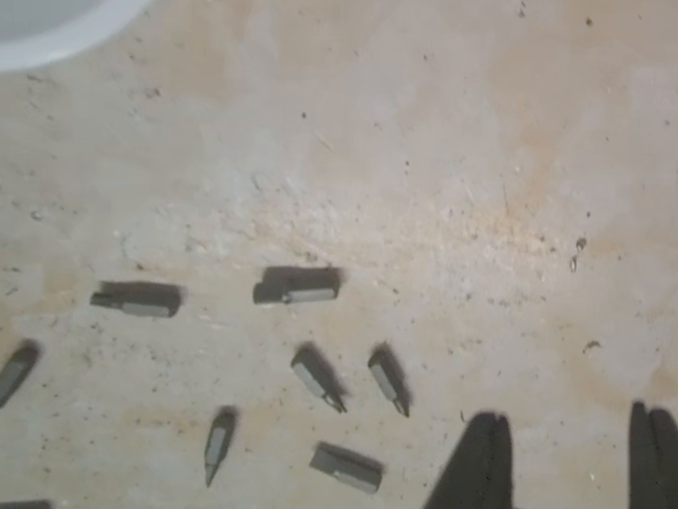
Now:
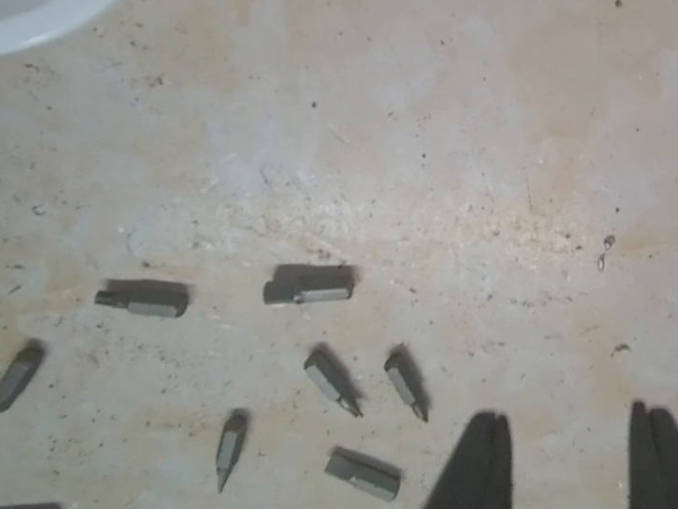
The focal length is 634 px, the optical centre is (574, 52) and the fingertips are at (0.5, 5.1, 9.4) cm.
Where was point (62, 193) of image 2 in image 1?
[60, 199]
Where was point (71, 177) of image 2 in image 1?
[69, 183]
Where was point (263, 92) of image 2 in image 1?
[255, 103]
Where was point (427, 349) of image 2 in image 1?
[408, 347]
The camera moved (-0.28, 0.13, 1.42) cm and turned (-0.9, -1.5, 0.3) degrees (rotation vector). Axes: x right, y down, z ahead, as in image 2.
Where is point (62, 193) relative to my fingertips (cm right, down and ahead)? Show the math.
Match in image 1: (60, 199)
Lens distortion: small
With the camera's turn undone = (60, 199) rotated by (0.9, 1.5, -0.3) degrees = (89, 188)
Shift in x = 89 - 62 = 27 px
Pixels from centre = 89 - 574 = -485 px
Depth = (focal length * move right - pixels from centre * move ahead) / shift = (634 * (-0.28) - (-485) * 1.42) / 27 = (-177.52 - (-688.7)) / 27 = 511.18 / 27 = 18.9 cm
Right of the camera ≈ -15.3 cm
Down from the camera ≈ 3.9 cm
From the fingertips = (right, down, depth) - fingertips = (-15.3, 3.9, 18.9) - (0.5, 5.1, 9.4) = (-15.8, -1.2, 9.5) cm
Between the fingers? no
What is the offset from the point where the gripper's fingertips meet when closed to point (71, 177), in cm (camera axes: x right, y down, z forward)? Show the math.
Match in image 1: (69, 183)
Lens distortion: small
With the camera's turn undone = (69, 183) rotated by (0.9, 1.5, -0.3) degrees = (98, 173)
Shift in x = 98 - 71 = 27 px
Pixels from centre = 98 - 574 = -476 px
Depth = (focal length * move right - pixels from centre * move ahead) / shift = (634 * (-0.28) - (-476) * 1.42) / 27 = (-177.52 - (-675.92)) / 27 = 498.4 / 27 = 18.5 cm
Right of the camera ≈ -14.7 cm
Down from the camera ≈ 3.4 cm
From the fingertips = (right, down, depth) - fingertips = (-14.7, 3.4, 18.5) - (0.5, 5.1, 9.4) = (-15.2, -1.7, 9.1) cm
Between the fingers? no
